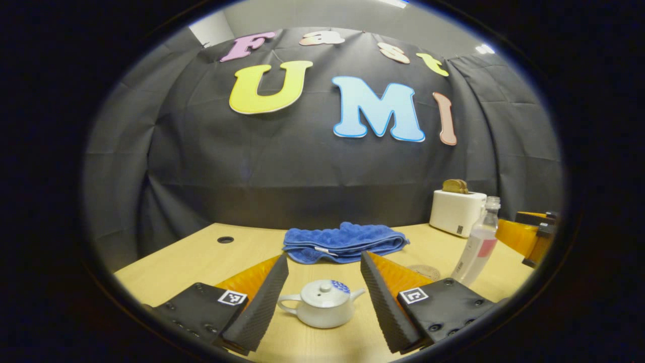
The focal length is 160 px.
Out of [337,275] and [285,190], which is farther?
[285,190]

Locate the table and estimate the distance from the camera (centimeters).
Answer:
(202, 257), 29.0 centimeters

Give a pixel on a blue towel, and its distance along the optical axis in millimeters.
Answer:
[345, 241], 411 millimeters

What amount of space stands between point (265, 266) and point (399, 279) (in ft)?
0.34

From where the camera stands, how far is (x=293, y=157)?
0.53 meters

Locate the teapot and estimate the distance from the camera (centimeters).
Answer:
(322, 304), 13.4 centimeters

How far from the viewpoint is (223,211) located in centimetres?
55.4

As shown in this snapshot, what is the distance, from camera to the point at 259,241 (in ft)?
1.52

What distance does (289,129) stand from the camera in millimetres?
529

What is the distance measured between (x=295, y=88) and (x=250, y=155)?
330 mm

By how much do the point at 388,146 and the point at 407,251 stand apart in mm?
405

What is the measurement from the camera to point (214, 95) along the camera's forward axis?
0.47m

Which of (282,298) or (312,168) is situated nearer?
(282,298)

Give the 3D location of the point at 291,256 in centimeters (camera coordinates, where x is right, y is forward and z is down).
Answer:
(-8.0, 36.6, 20.5)

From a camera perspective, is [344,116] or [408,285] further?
[344,116]

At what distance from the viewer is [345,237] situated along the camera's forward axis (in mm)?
429

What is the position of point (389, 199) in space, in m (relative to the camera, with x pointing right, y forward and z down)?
(0.246, 0.559, 0.059)

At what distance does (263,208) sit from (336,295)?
1.539 ft

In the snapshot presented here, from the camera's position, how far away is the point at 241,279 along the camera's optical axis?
86 mm

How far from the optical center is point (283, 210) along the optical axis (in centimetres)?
55.4
